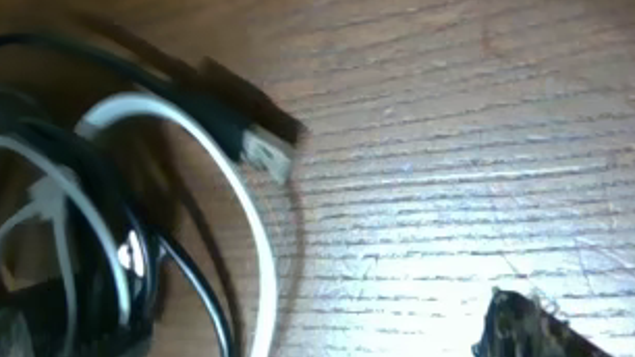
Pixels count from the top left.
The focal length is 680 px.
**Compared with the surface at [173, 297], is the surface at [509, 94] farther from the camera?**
No

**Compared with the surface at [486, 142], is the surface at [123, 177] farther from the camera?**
Yes

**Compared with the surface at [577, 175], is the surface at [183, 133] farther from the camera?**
Yes

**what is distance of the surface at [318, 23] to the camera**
Roughly 17.2 cm

